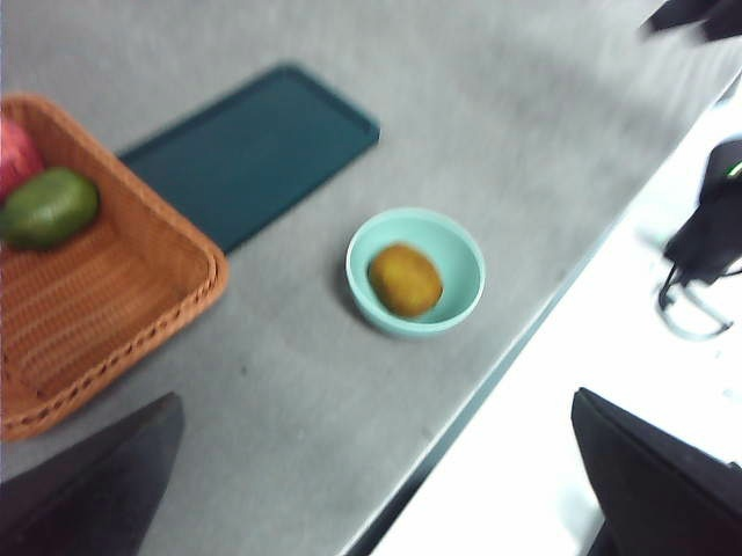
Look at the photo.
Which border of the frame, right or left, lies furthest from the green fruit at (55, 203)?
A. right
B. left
A

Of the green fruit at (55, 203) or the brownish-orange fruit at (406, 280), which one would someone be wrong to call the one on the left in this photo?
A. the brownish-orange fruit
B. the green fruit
A

